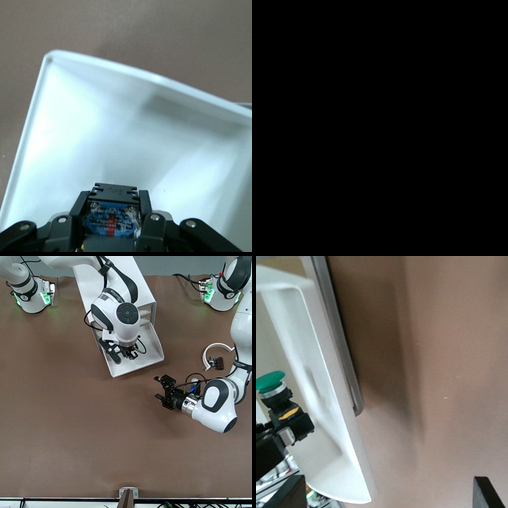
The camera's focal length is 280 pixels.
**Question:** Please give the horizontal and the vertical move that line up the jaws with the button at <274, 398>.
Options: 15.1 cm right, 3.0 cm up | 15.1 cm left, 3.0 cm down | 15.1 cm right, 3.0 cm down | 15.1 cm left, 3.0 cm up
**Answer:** 15.1 cm left, 3.0 cm up

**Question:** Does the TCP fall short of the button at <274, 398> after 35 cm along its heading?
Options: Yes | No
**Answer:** No

